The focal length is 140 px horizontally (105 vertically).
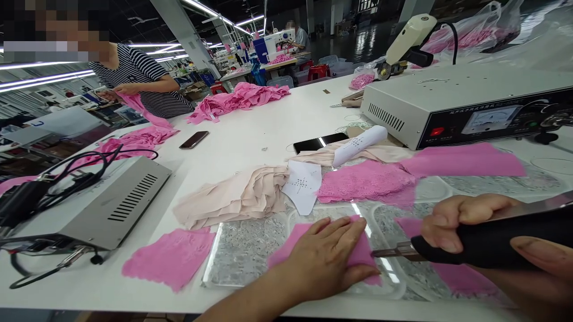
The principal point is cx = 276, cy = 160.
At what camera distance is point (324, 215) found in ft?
0.888

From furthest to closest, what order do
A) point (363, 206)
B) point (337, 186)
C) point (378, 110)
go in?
point (378, 110) → point (337, 186) → point (363, 206)

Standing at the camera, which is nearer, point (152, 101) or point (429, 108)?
point (429, 108)

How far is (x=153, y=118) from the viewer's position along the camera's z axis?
35.98 inches

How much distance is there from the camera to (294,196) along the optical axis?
0.310 meters

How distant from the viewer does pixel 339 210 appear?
27.1 centimetres

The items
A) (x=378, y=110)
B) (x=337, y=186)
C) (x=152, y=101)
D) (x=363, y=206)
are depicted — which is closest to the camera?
(x=363, y=206)

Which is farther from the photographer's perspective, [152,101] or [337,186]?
[152,101]

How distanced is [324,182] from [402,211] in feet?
0.479

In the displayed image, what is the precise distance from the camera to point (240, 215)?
27.7cm

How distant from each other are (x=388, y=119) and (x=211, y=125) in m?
0.820

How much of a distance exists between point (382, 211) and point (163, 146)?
95.7 cm

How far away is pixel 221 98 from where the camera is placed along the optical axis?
2.802 feet

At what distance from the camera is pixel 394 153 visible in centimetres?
34.6

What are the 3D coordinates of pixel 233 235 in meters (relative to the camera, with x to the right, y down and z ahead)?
(-0.085, 0.197, 0.280)

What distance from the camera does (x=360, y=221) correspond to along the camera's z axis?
0.707ft

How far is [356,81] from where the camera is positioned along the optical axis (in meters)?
0.708

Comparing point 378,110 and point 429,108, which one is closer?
point 429,108

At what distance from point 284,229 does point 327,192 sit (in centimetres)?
12.6

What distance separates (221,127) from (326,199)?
689mm

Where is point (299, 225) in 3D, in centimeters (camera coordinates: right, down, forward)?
(4.4, 16.1, 26.5)

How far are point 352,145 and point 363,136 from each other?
42mm

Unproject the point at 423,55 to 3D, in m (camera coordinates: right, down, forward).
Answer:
(0.518, -0.496, 0.493)
